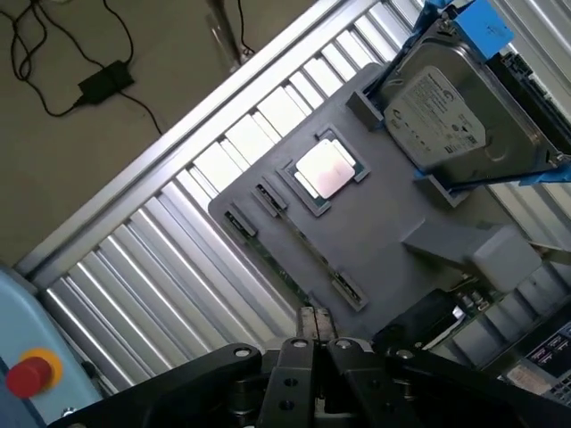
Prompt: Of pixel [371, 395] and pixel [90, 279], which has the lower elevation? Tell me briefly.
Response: It's pixel [90, 279].

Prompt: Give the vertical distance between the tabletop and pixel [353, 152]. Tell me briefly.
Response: Its height is 0.021 m.

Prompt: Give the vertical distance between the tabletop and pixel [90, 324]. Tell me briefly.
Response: Its height is 0.000 m.

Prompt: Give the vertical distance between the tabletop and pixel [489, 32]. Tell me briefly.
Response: Its height is 0.163 m.

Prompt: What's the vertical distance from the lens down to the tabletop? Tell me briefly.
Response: It's 0.333 m up.

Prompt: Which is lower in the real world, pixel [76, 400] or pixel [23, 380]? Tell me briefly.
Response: It's pixel [76, 400].

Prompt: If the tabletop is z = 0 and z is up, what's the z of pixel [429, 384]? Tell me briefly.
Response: Its height is 0.242 m.

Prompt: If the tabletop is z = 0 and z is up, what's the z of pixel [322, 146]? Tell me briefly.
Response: Its height is 0.023 m.

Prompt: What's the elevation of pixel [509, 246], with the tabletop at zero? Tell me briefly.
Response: It's 0.146 m up.

